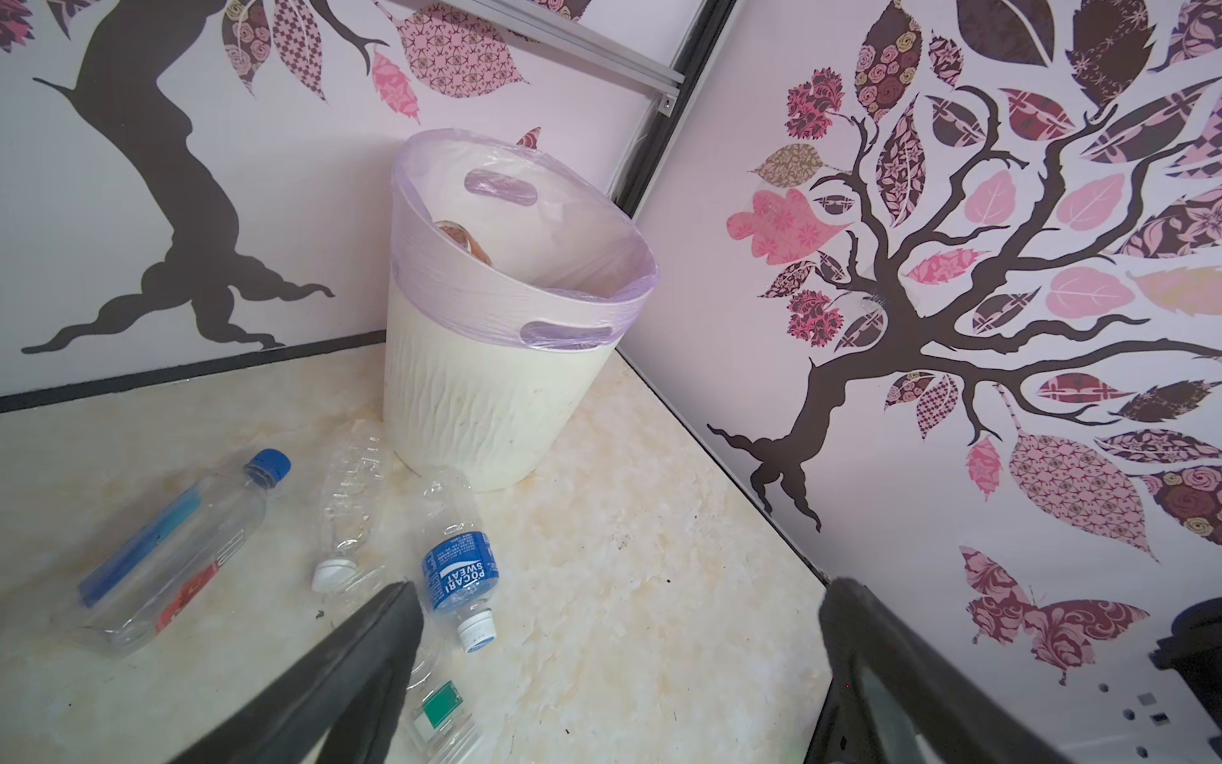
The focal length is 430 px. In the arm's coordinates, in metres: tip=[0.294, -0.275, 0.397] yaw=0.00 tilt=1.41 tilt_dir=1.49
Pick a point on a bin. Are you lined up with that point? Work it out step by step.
Bin: pixel (489, 396)
Spot straight below the gripper: below the image
Error right in the image: about -0.039 m
Error up in the image: about 0.263 m
Image right, in the arm's axes = (cos(yaw), sin(yaw)) = (cos(0.00), sin(0.00)) = (1.000, 0.000)
Image up, in the arm's axes = (-sin(yaw), cos(yaw)) = (0.000, 1.000)
Move = error right * image right + error up * image up = -0.039 * (1.000, 0.000) + 0.263 * (0.000, 1.000) = (-0.039, 0.263) m
Target = tip + move = (0.294, -0.275) + (-0.039, 0.263) = (0.255, -0.012) m
Distance to move = sqrt((-0.039)^2 + 0.263^2) = 0.266 m
Lined up (within 0.02 m)? 0.266 >= 0.02, so no
